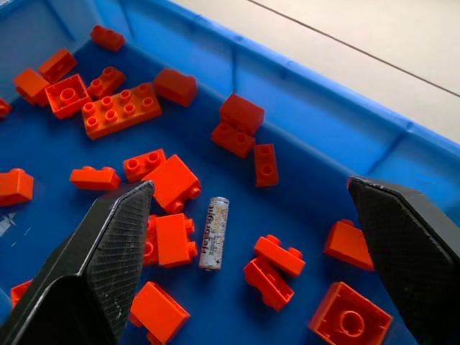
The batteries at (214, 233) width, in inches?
Roughly 0.5 in.
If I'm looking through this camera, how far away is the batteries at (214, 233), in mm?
Depth: 174 mm.
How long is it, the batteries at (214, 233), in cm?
It's about 4.5 cm long.
